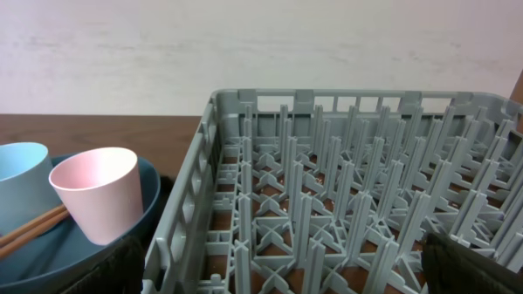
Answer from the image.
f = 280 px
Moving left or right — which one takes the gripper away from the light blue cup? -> right
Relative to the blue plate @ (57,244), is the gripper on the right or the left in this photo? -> right
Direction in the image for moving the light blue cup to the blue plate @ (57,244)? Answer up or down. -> down
